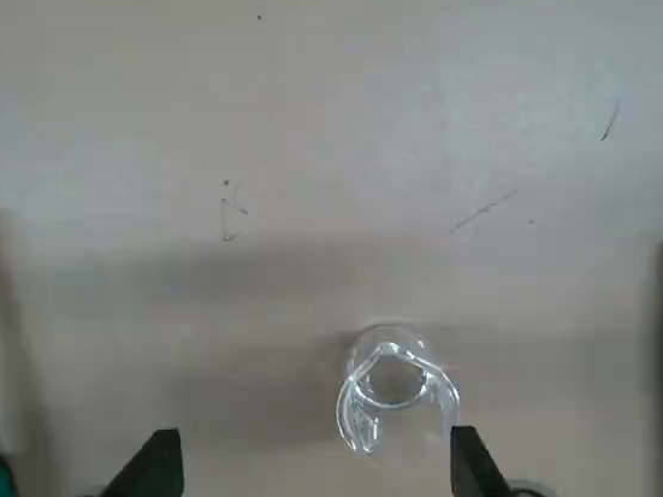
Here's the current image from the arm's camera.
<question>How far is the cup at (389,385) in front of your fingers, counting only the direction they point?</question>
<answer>0.09 metres</answer>
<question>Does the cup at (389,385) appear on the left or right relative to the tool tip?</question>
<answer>right</answer>
